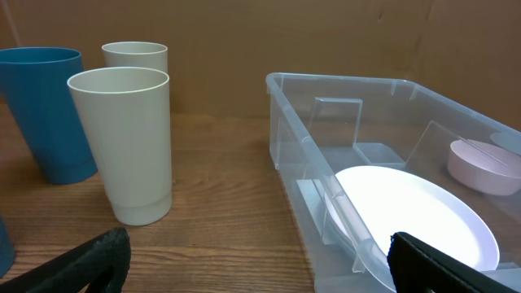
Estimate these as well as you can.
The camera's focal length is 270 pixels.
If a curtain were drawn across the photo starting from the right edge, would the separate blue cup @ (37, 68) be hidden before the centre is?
No.
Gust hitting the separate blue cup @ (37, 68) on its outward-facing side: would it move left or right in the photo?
Right.
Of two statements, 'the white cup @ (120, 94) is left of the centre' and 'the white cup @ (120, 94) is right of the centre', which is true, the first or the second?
The first.
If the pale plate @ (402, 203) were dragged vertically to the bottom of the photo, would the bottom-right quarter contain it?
Yes.
